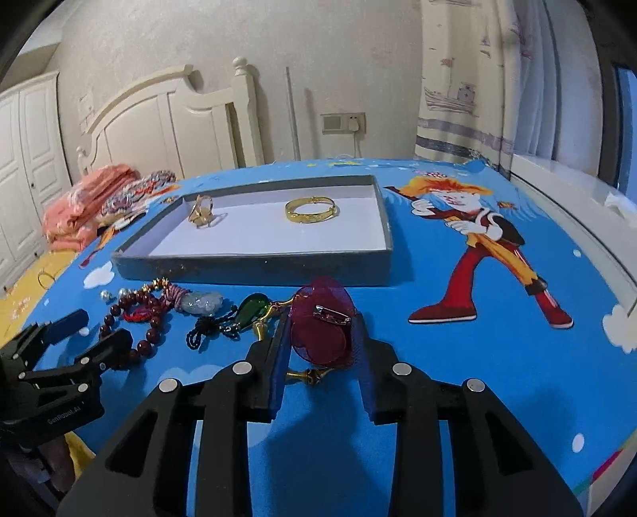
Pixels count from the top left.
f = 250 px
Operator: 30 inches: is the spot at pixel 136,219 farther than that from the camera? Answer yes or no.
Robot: No.
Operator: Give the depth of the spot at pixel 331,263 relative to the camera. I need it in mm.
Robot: 168
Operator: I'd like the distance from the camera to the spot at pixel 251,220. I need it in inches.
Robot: 11.2
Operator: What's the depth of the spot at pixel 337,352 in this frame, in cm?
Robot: 11.8
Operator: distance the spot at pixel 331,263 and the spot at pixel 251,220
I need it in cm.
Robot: 15.7
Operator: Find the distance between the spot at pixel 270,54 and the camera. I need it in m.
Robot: 0.706
